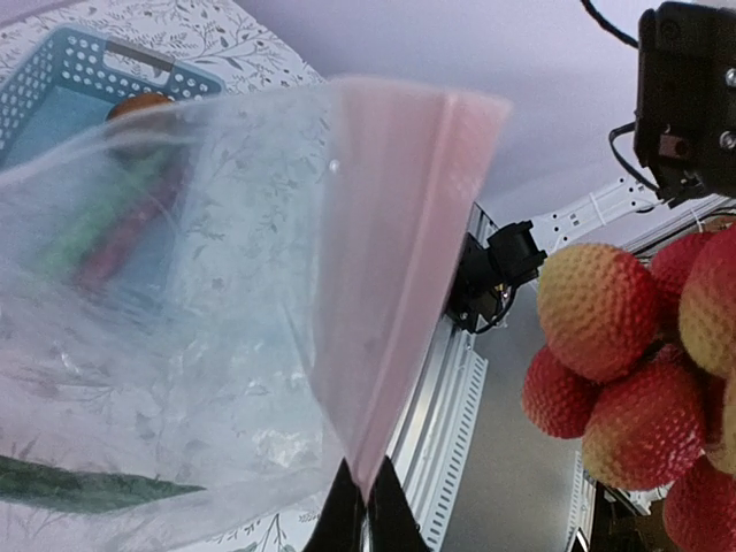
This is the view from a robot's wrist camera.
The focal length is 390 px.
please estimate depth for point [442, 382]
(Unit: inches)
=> I'd say 19.7 inches.
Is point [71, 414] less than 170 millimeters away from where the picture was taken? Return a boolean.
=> false
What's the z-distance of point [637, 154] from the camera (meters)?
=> Around 0.126 meters.
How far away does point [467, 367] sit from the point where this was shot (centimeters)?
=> Looks like 54.6 centimeters.
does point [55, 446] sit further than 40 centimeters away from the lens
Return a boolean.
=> false
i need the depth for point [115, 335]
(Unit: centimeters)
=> It's about 27.6 centimeters away.
